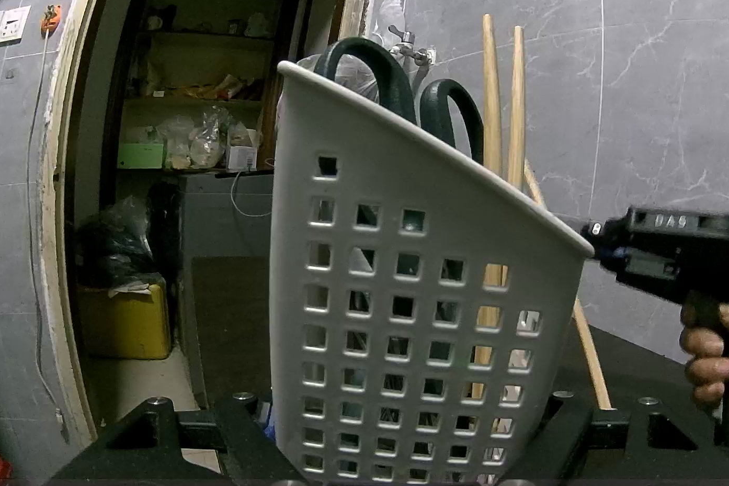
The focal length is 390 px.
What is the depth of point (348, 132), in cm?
7.8
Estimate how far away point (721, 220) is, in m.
0.171
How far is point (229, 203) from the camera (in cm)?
112.9
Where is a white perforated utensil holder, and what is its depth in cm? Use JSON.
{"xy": [391, 386], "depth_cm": 9.9}
